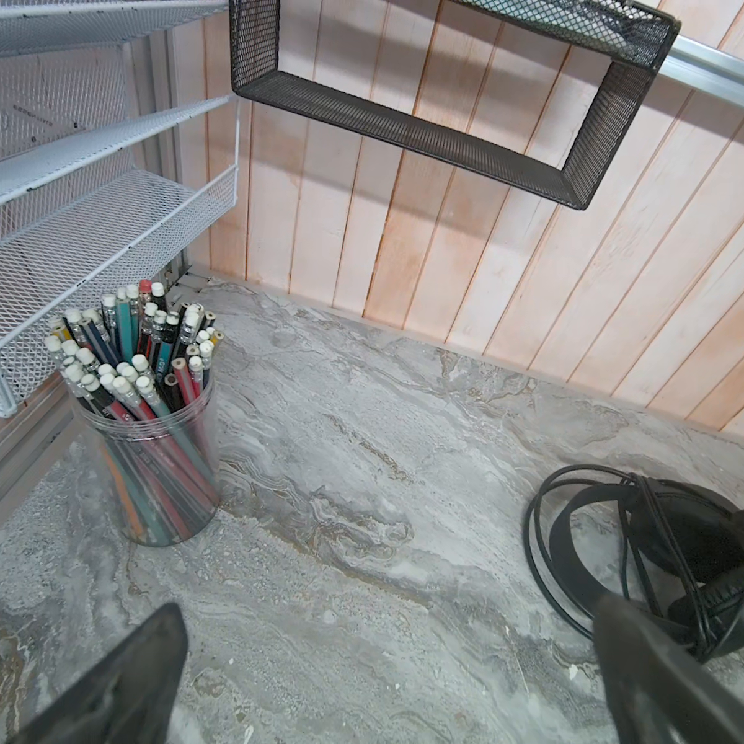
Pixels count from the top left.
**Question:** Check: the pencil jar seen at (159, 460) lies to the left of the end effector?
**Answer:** Yes

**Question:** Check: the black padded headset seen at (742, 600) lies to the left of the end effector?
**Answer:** No

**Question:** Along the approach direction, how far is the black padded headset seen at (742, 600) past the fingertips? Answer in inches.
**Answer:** Something like 6.9 in.

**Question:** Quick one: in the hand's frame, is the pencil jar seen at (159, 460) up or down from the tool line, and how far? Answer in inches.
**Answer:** For the arm to point straight at the pencil jar seen at (159, 460), its up/down shift in the tool frame is 3.3 in down.

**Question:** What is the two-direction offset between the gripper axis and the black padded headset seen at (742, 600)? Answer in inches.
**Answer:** To line the gripper up with the black padded headset seen at (742, 600) in its own frame, it should move 12.0 in to the right and 8.9 in down.

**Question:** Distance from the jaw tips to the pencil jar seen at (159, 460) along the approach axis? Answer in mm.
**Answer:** The pencil jar seen at (159, 460) is 173 mm ahead.

